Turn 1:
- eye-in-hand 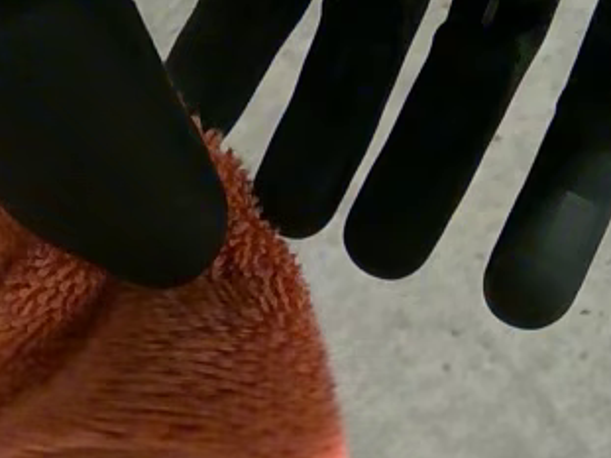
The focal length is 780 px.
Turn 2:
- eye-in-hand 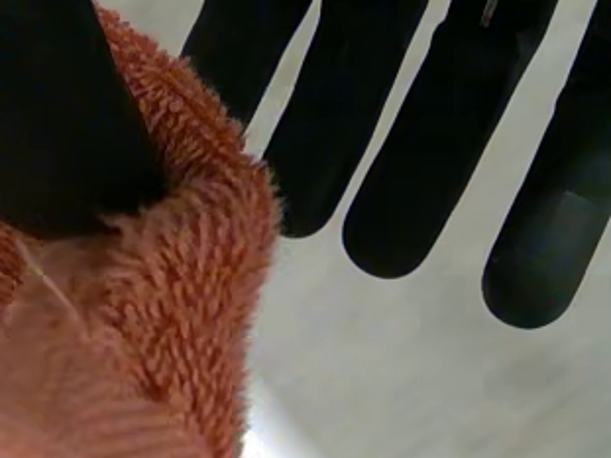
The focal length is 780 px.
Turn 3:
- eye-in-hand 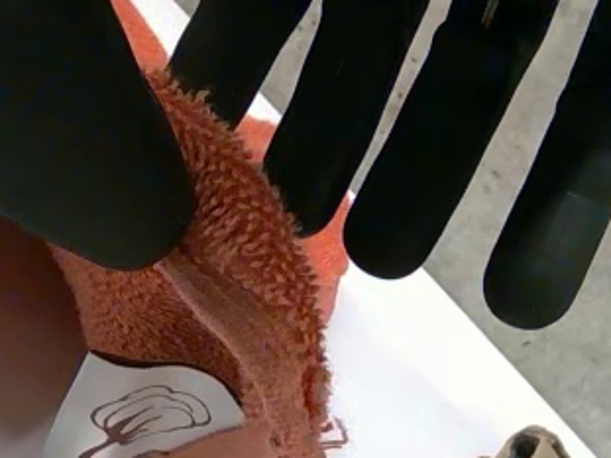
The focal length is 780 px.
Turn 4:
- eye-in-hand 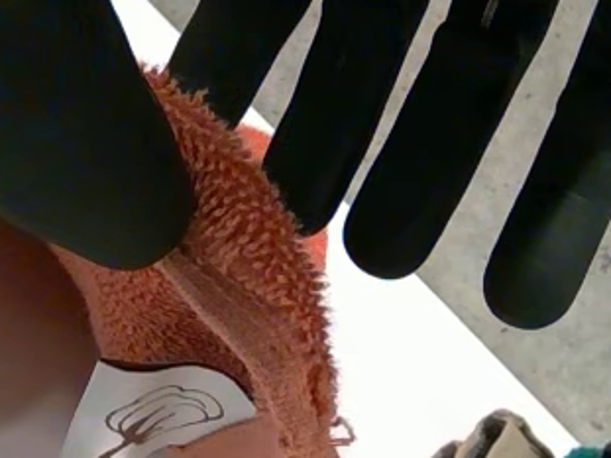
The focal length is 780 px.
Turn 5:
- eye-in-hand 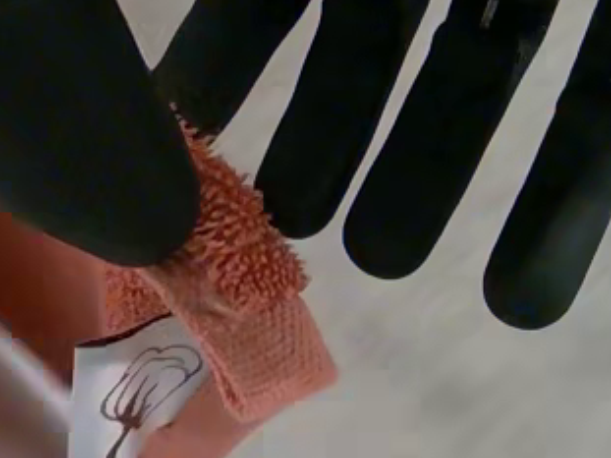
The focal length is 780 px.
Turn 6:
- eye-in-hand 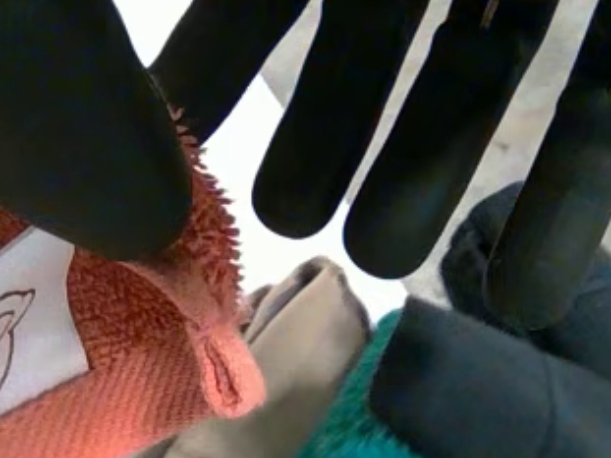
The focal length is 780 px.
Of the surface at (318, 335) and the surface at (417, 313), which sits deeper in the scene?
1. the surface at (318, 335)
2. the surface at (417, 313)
1
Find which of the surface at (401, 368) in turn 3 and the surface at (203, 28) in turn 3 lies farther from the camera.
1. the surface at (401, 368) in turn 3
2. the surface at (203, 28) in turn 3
1
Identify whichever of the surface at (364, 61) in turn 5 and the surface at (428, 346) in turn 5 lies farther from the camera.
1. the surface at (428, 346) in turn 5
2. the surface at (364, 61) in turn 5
1
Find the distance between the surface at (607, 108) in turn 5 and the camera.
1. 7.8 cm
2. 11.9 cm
2
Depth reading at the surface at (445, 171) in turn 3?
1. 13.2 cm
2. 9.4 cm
1
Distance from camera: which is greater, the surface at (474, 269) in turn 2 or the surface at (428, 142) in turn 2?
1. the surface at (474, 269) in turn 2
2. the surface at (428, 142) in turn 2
1
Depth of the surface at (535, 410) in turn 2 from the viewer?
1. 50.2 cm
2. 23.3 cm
1
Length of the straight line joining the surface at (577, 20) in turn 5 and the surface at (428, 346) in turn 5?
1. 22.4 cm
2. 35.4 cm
1
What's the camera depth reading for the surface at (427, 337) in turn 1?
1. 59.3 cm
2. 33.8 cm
1
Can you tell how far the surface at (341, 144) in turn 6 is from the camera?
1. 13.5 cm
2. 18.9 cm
1
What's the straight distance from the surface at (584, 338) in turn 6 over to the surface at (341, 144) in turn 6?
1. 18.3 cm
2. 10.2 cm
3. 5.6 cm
2
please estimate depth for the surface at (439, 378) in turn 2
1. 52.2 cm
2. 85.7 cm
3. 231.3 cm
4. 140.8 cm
1
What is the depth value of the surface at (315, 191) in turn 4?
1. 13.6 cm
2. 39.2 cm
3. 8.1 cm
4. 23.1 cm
1
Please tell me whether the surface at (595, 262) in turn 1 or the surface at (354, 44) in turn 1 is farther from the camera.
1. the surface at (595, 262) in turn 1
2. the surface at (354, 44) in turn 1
1
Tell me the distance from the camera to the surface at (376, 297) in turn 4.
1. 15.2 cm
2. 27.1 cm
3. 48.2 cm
3
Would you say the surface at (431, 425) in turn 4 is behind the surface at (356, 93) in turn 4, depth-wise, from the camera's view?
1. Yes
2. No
1
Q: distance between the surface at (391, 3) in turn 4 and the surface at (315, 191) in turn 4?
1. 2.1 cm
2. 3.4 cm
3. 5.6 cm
2
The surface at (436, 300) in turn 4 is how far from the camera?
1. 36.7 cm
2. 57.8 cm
2
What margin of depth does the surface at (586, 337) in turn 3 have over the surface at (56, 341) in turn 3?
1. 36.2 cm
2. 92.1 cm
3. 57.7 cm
1
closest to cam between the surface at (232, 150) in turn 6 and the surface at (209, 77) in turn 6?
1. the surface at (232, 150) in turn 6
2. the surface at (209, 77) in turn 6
2
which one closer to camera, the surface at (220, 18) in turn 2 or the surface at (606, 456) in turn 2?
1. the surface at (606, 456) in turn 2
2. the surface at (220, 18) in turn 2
2
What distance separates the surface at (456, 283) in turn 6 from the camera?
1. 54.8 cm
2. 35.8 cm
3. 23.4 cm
3
